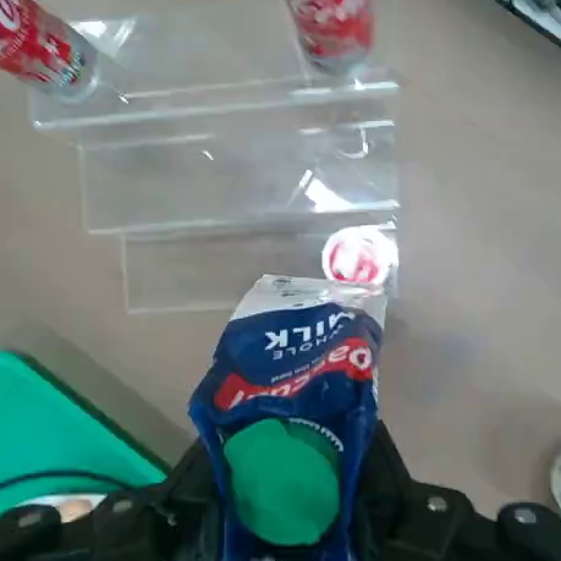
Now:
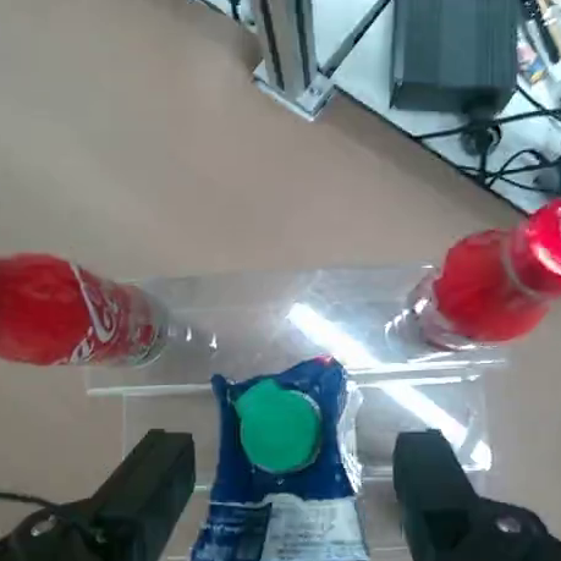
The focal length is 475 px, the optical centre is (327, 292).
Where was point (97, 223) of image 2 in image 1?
[56, 11]
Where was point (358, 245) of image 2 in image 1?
hidden
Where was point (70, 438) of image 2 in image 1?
[55, 212]
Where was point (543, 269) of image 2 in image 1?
out of view
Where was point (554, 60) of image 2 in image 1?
out of view
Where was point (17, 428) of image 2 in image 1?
[12, 205]
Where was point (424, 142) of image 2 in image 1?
out of view
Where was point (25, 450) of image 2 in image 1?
[20, 223]
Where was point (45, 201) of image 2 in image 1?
out of view
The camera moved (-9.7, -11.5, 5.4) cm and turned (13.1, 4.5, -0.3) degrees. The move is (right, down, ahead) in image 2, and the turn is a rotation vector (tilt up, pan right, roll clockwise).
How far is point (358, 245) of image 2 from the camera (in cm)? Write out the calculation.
Same point in image 1: hidden, so can't triangulate
Depth by eye: about 48.4 cm
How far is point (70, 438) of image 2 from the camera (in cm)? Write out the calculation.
Same point in image 1: (55, 212)
Lens distortion: small
Corrected for the turn = (55, 212) rotated by (-13.1, -4.5, 0.3) degrees = (7, 319)
Disparity in y = 319 - 438 = -119 px
Pixels from centre = 319 - 292 = 27 px
Depth = (focal length * move down - pixels from centre * move ahead) / disparity = (475 * (-11.5) - 27 * 5.4) / (-119) = (-5462.5 - 145.8) / (-119) = -5608.3 / (-119) = 47.1 cm
